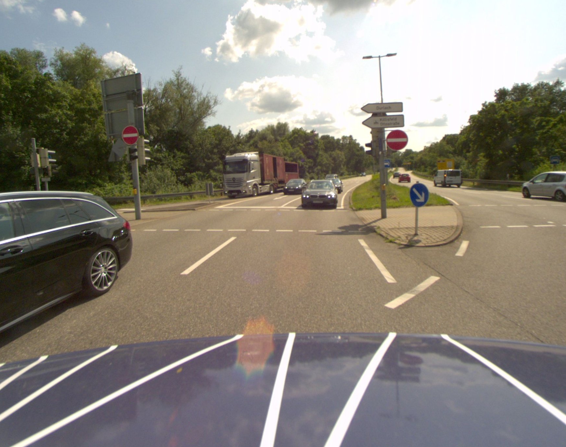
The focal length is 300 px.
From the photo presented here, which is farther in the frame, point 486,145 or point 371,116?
point 486,145

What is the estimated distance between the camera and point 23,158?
69.7ft

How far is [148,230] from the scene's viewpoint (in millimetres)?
10051

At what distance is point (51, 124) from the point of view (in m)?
22.8

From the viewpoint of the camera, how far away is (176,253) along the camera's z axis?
278 inches

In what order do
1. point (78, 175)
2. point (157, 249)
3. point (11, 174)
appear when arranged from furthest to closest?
point (78, 175) → point (11, 174) → point (157, 249)

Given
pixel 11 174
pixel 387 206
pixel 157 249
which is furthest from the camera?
pixel 11 174

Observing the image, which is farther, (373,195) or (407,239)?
(373,195)

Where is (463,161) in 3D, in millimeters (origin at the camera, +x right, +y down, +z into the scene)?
(31283, -10676, 49293)

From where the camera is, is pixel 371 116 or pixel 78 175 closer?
pixel 371 116

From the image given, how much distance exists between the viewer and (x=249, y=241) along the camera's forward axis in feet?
26.5

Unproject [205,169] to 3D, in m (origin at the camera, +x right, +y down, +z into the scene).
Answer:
(-10.43, -7.31, 39.66)

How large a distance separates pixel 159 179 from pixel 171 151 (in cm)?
1248

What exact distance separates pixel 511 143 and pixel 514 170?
12.5ft

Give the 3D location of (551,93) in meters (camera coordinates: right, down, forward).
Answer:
(46.45, -22.34, 47.32)

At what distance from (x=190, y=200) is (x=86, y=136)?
1021cm

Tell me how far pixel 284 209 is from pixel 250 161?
34.6 feet

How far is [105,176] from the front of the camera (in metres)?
30.9

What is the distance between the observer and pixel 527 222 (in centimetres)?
928

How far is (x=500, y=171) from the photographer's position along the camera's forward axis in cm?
3156

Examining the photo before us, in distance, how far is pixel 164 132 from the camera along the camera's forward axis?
39564 millimetres

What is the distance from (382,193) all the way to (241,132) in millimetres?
33995

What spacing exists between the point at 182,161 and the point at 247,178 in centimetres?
2035
